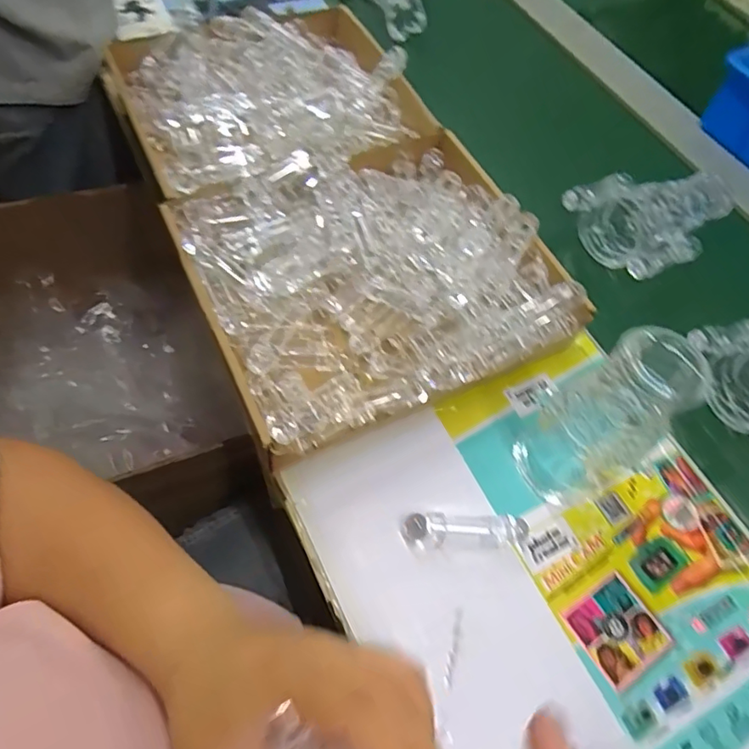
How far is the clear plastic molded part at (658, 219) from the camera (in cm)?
60.2
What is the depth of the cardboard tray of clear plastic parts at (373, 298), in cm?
51.0
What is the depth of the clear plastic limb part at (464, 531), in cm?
42.5
